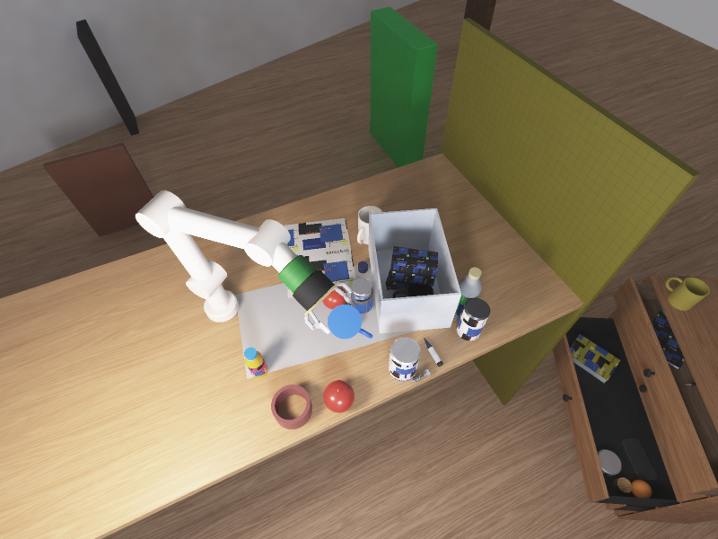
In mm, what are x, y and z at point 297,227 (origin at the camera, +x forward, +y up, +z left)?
(1372, 141, 208)

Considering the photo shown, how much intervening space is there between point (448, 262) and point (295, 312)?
0.455 meters

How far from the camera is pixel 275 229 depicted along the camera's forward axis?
0.883m

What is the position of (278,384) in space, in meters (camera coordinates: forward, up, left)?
(1.049, -0.299, 0.208)

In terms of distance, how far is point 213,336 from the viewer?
1.135m

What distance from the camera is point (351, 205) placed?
1.434 m

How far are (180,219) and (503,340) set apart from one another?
869 millimetres

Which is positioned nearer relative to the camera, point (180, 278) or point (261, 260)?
point (261, 260)

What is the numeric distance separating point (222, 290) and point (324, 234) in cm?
39.7

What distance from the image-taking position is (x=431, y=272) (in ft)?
3.534

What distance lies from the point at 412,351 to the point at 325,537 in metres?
1.087

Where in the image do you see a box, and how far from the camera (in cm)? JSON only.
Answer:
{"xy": [414, 266], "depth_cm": 107.1}

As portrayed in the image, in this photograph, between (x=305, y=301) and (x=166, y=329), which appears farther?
(x=166, y=329)

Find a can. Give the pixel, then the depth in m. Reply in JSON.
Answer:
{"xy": [404, 358], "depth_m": 0.968}

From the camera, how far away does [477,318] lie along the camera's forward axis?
40.07 inches

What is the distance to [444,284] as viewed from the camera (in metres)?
1.139

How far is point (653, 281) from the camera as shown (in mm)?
1472

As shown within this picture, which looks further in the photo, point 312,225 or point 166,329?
point 312,225

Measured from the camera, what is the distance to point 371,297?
1.121 m

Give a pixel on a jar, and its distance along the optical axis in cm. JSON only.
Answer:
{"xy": [362, 295], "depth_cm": 109.1}
